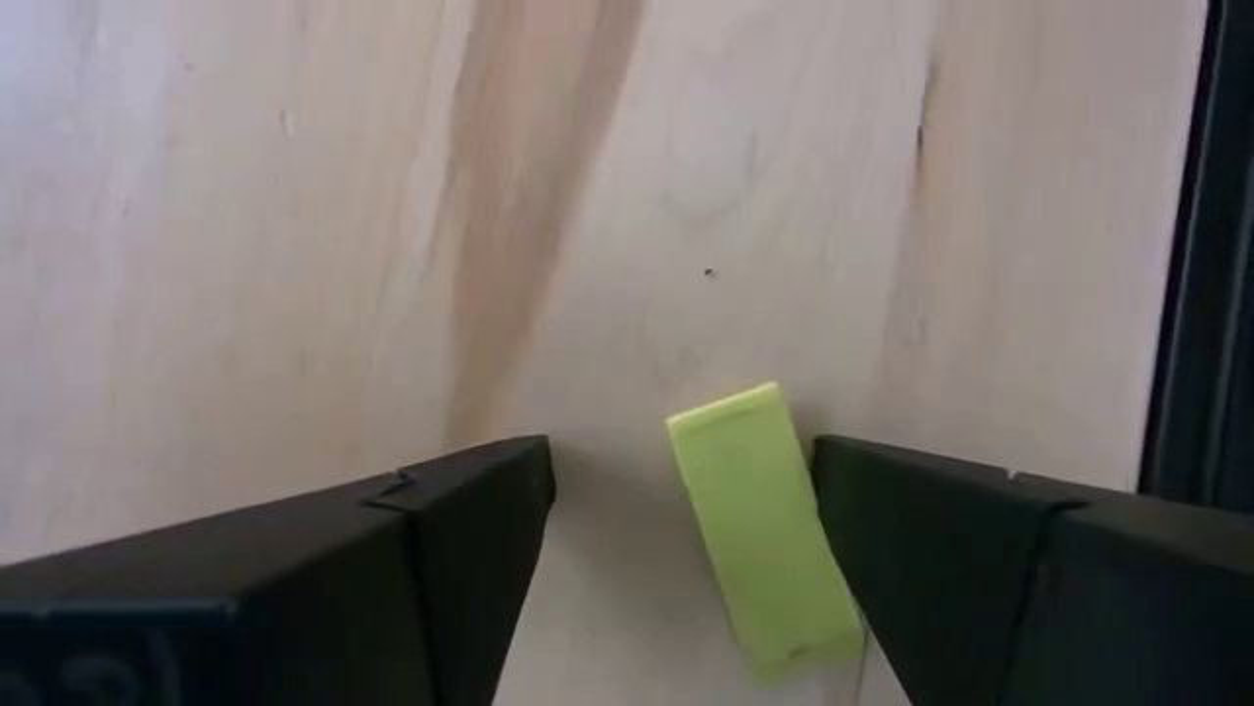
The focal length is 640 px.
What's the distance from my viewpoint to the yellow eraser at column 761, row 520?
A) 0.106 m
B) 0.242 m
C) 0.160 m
A) 0.106 m
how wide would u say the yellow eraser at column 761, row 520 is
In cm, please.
1.9 cm
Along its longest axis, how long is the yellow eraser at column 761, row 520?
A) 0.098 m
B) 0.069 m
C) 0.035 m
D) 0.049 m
D) 0.049 m
